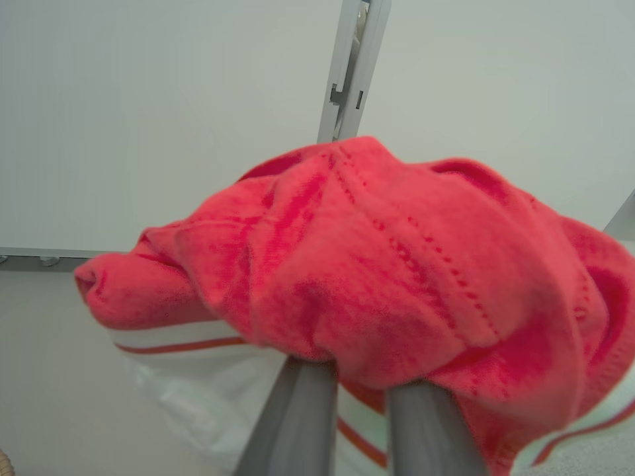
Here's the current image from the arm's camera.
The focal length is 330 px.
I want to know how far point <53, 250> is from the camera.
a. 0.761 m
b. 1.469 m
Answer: a. 0.761 m
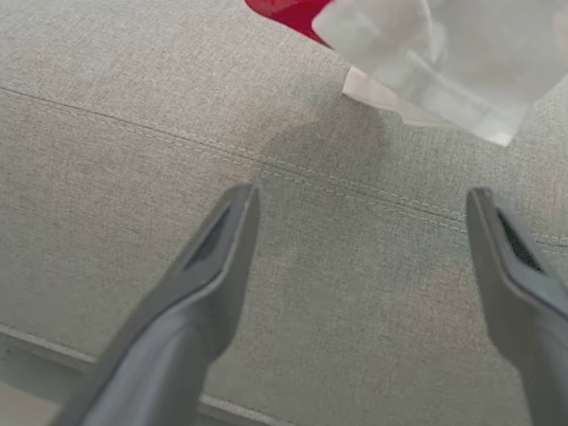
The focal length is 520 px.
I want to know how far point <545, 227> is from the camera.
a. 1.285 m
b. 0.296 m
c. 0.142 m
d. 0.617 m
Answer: b. 0.296 m
